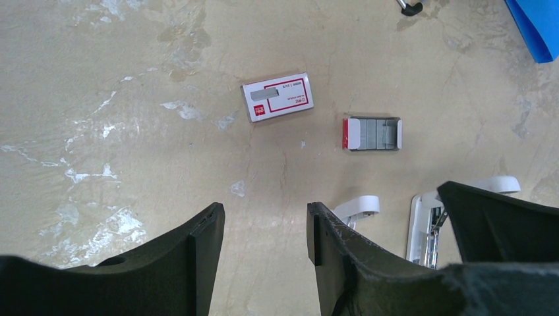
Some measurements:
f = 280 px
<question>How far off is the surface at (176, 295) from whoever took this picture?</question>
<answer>Somewhere near 7.8 centimetres.</answer>
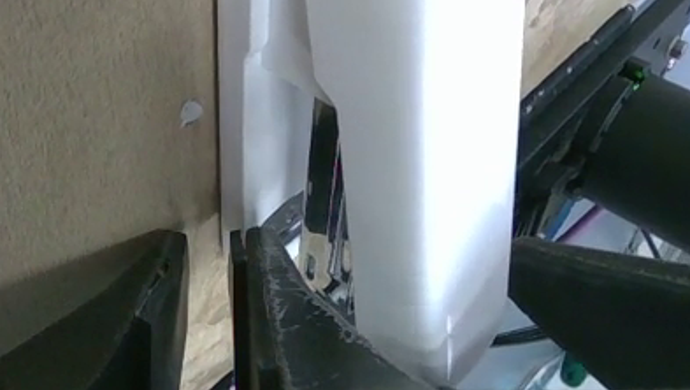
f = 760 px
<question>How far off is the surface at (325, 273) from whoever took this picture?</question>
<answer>Somewhere near 16.6 centimetres.</answer>
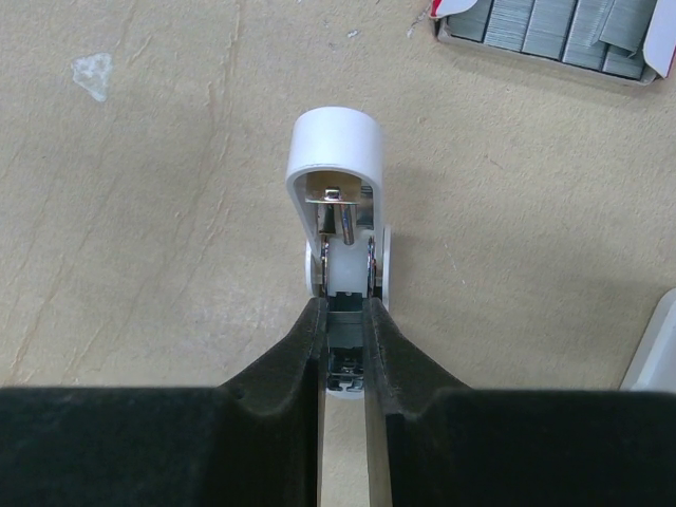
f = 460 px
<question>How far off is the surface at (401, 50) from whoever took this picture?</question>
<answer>Somewhere near 16.0 centimetres.</answer>
